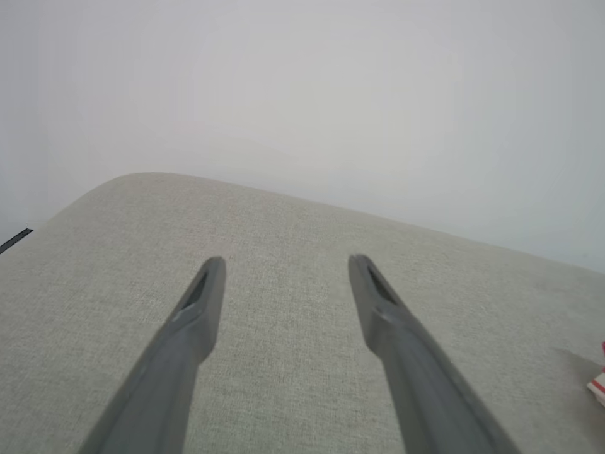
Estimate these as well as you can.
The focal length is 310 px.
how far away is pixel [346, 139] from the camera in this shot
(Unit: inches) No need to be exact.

Around 22 in.

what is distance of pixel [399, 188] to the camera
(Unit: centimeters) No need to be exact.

Somewhere near 62 cm.

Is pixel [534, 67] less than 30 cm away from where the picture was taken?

no

